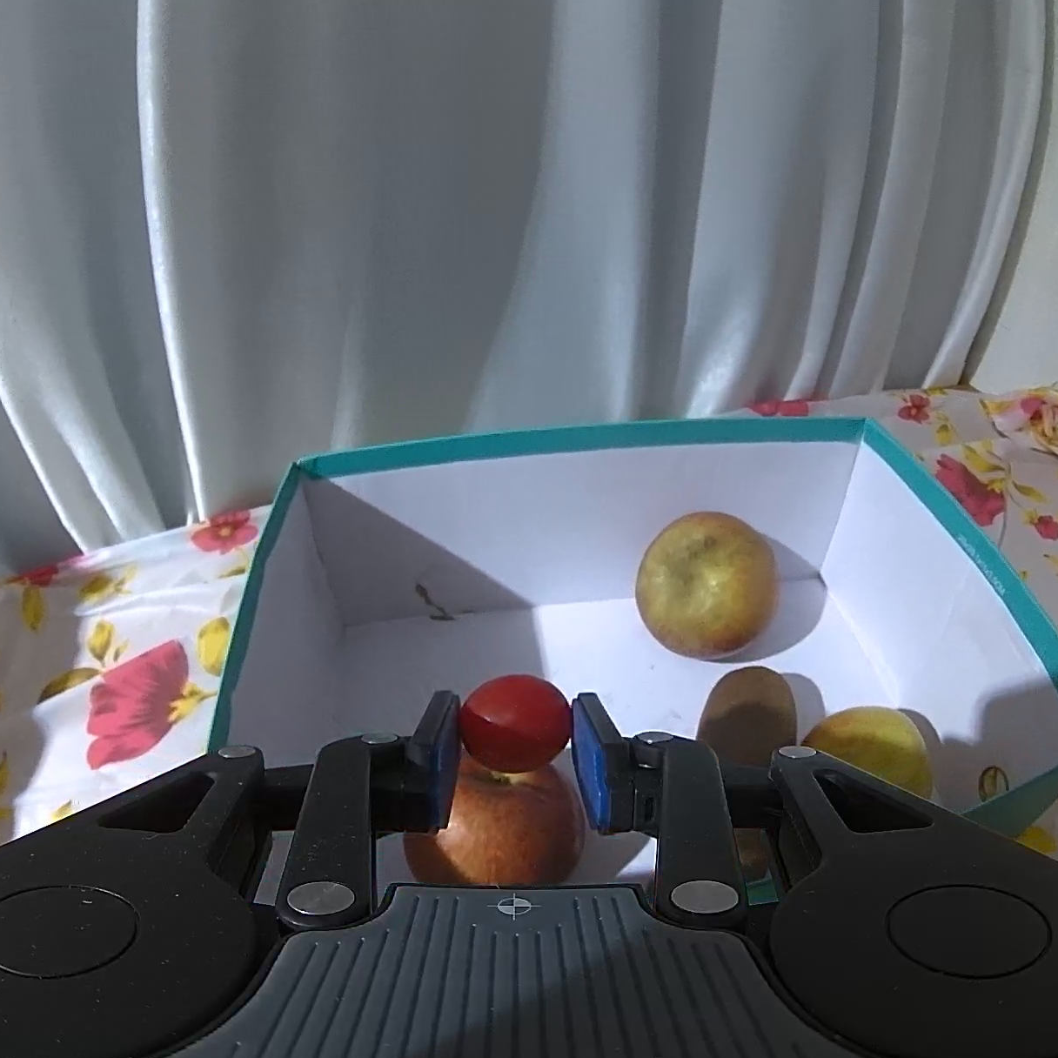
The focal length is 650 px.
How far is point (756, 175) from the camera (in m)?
0.358
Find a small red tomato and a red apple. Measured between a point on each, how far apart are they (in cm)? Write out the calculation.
Small red tomato: at (517, 721), depth ≈ 12.8 cm
Red apple: at (517, 827), depth ≈ 20.5 cm
Gap in the image plane ≈ 5.8 cm
Depth gap = 20.5 - 12.8 = 7.7 cm
Straight-line distance = √(gap in the image plane² + depth gap²) = √(5.8² + 7.7²) = 9.6 cm
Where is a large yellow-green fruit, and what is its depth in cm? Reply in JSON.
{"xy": [880, 740], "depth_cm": 21.1}
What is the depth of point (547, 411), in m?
0.458
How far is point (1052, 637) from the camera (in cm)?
17.5
